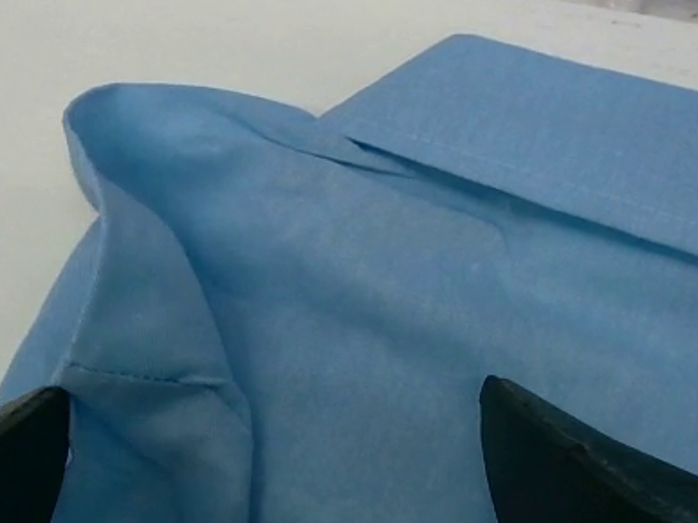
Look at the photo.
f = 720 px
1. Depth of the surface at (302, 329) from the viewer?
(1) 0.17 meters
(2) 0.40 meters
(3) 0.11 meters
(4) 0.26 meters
(1) 0.17 meters
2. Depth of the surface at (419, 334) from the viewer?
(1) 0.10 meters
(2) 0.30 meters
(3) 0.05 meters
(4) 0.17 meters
(4) 0.17 meters
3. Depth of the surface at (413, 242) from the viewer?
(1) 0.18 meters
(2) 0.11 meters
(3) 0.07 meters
(1) 0.18 meters
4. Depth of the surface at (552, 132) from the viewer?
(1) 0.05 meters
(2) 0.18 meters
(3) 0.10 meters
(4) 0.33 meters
(2) 0.18 meters
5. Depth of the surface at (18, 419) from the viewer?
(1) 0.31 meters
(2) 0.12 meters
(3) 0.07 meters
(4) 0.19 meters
(2) 0.12 meters
